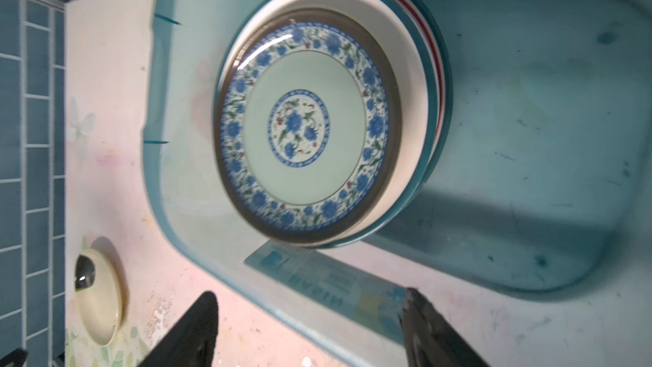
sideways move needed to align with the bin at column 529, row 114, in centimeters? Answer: right 14.5 cm
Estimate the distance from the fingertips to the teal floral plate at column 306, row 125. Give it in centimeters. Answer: 12.2 cm
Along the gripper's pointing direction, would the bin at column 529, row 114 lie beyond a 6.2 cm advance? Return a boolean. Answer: true
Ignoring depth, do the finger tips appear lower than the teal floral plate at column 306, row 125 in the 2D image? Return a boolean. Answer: true
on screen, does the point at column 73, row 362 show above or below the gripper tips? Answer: below
